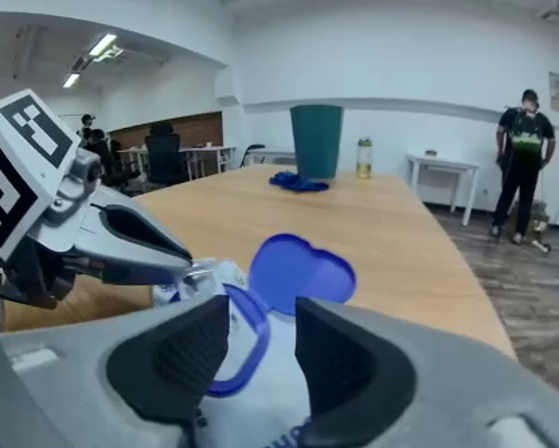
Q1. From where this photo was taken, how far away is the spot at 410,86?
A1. Approximately 198.3 cm.

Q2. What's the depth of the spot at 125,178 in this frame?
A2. Estimated at 266.1 cm.

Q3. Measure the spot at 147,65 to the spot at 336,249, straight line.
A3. 554.1 cm

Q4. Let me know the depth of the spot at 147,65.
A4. Maybe 319.5 cm.

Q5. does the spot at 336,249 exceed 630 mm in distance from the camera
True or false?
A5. false

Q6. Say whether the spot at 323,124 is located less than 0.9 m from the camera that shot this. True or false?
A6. true

